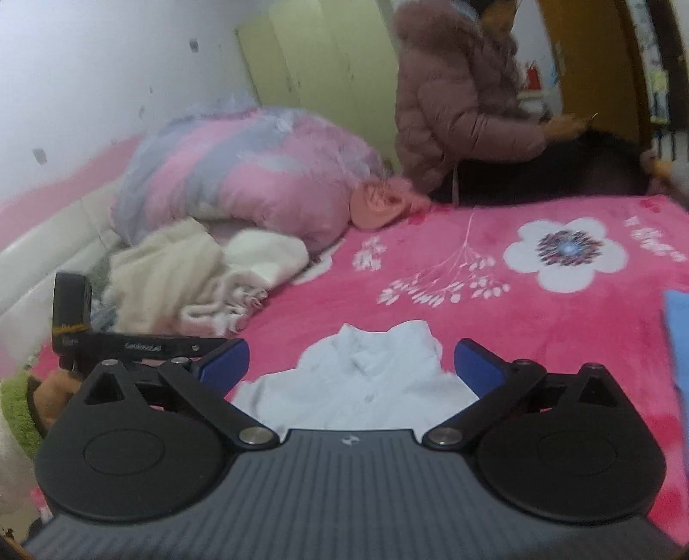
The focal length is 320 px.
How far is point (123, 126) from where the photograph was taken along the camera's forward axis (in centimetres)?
120.0

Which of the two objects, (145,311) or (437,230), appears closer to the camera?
(145,311)

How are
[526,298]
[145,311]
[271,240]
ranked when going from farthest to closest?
[271,240] > [145,311] > [526,298]

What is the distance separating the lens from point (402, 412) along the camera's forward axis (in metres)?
0.320

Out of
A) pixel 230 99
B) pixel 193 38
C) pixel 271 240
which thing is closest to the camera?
pixel 271 240

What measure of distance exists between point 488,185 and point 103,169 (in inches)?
59.57

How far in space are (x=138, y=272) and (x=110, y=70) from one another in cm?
143.4

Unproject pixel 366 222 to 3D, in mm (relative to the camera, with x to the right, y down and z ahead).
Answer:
(39, -112, 807)

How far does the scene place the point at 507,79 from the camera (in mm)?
636

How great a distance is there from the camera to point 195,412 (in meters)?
0.062

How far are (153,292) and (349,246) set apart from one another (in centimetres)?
43.6

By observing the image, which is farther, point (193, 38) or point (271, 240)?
point (193, 38)

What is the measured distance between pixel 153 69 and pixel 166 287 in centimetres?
160.3

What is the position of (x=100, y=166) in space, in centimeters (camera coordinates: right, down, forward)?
(-113.3, -45.4, 107.6)

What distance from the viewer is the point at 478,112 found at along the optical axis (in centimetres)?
61.8

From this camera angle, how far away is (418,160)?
792 millimetres

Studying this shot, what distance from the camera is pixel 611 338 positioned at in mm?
294

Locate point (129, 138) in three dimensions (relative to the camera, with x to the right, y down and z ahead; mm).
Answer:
(-1083, -633, 1211)

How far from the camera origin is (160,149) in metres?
0.838

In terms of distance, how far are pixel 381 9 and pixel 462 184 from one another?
1555mm

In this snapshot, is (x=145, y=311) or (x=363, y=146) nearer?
(x=145, y=311)

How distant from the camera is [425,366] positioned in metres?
0.349

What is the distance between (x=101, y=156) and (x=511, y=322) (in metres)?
1.635
